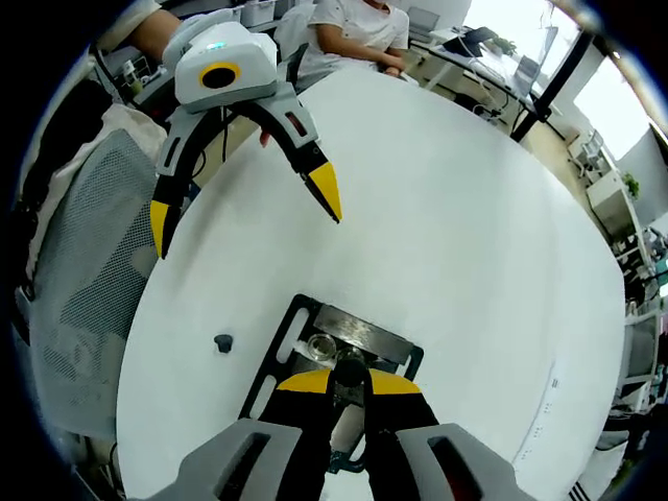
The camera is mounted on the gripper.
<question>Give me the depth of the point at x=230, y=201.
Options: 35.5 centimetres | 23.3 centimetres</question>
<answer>23.3 centimetres</answer>
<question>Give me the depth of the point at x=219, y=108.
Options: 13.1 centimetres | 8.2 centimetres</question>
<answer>13.1 centimetres</answer>
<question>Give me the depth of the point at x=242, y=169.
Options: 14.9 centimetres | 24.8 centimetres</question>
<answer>24.8 centimetres</answer>
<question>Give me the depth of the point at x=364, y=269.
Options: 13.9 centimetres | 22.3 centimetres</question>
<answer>22.3 centimetres</answer>
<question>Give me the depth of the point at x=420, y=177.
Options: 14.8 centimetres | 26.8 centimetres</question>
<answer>26.8 centimetres</answer>
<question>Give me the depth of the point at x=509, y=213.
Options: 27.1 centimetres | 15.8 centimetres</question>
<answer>27.1 centimetres</answer>
